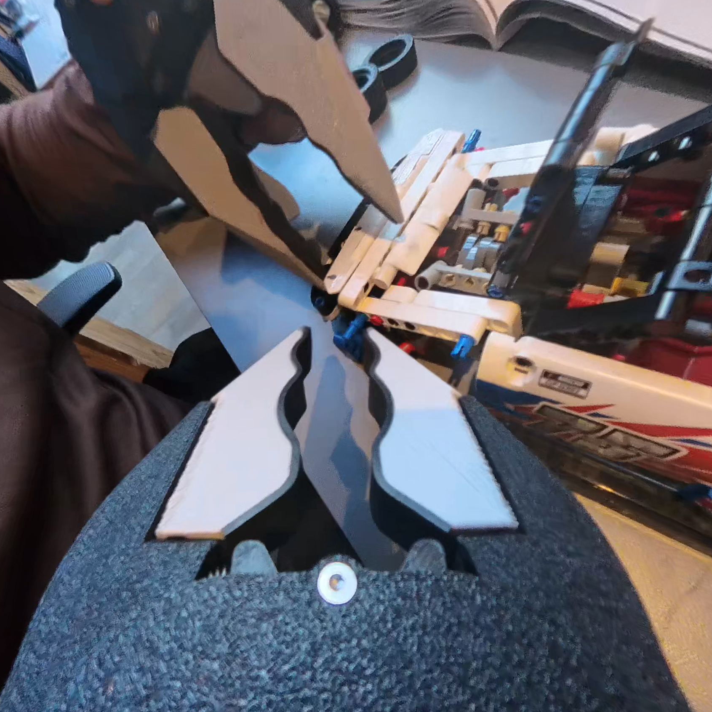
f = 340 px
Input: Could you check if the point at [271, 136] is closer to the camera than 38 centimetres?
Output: Yes
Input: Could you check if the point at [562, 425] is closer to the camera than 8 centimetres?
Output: No
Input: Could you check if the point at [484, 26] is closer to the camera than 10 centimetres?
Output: No
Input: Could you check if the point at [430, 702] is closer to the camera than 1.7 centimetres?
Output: No
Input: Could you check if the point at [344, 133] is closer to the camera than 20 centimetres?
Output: Yes
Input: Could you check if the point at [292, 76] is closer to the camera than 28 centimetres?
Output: Yes
